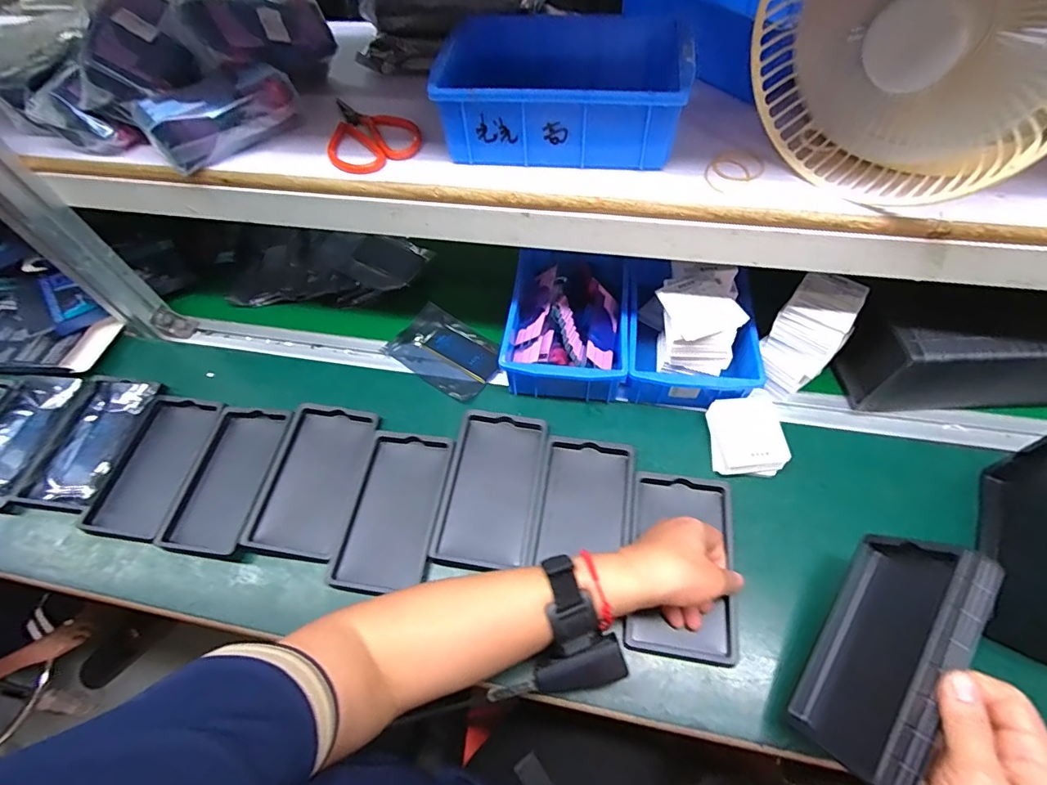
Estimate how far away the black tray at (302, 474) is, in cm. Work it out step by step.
Opposite edges: (347, 409), (283, 556)
Actual size ≈ 16.6 cm
Apparent size = √((347 − 283)² + (556 − 409)²) = 160 px
Focal length ≈ 490 px
Distance = focal length × actual size / apparent size = 490 × 16.6 / 160 = 50.8 cm
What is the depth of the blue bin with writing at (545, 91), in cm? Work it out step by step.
Opposite edges: (427, 88), (690, 93)
Actual size ≈ 22.4 cm
Apparent size = √((690 − 427)² + (93 − 88)²) = 263 px
Distance = focal length × actual size / apparent size = 490 × 22.4 / 263 = 41.7 cm
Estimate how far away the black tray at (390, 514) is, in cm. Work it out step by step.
Opposite edges: (407, 435), (374, 593)
Actual size ≈ 16.1 cm
Apparent size = √((407 − 374)² + (593 − 435)²) = 161 px
Distance = focal length × actual size / apparent size = 490 × 16.1 / 161 = 49.0 cm
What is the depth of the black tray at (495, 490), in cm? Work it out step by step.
Opposite edges: (505, 414), (476, 569)
Actual size ≈ 15.9 cm
Apparent size = √((505 − 476)² + (569 − 414)²) = 158 px
Distance = focal length × actual size / apparent size = 490 × 15.9 / 158 = 49.3 cm
